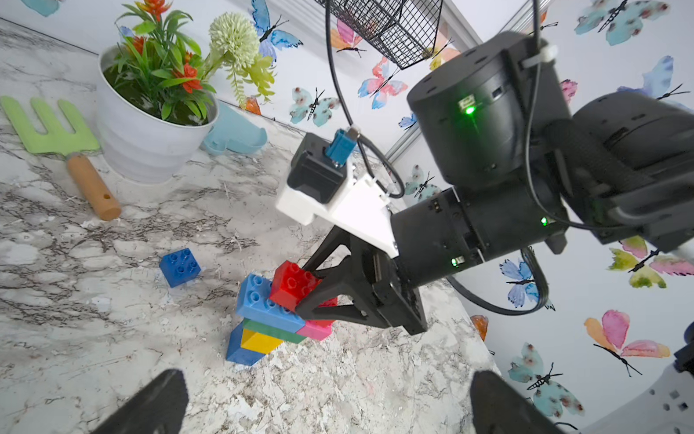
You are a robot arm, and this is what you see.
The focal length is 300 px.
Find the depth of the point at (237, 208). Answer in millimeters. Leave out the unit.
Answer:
459
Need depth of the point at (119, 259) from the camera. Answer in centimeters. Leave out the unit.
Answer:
30.4
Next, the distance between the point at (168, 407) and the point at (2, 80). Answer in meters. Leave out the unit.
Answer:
0.482
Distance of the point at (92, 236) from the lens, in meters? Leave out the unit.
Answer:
0.299
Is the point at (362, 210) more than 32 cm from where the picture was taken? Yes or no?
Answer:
No
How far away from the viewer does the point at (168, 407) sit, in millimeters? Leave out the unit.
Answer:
84
